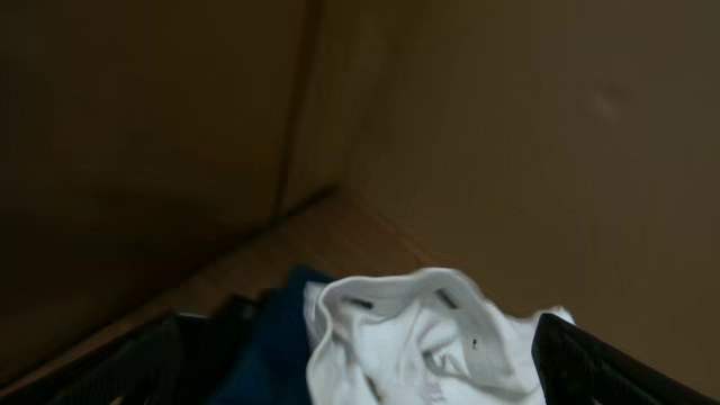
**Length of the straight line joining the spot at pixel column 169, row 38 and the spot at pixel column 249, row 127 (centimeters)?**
roughly 9 cm

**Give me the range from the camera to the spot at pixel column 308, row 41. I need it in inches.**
roughly 10 in

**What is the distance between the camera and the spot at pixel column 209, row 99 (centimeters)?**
roughly 23 cm

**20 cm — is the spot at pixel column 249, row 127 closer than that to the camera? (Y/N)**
N

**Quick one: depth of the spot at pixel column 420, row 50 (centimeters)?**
roughly 35 cm

